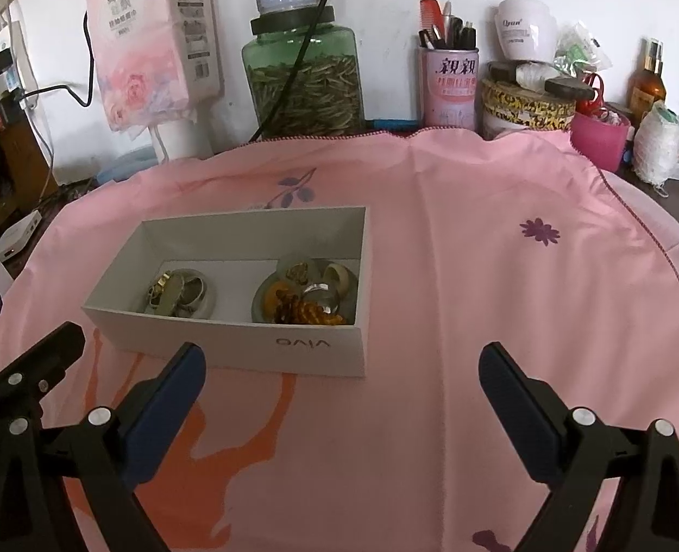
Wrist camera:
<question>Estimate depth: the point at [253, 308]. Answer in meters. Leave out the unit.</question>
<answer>0.207</answer>
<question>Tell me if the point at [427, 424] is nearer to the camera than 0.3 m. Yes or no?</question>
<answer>Yes</answer>
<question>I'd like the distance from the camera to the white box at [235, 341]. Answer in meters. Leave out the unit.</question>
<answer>0.163</answer>
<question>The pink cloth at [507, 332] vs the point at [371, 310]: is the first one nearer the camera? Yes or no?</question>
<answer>Yes</answer>
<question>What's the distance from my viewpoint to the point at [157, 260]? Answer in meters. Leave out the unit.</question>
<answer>0.255</answer>
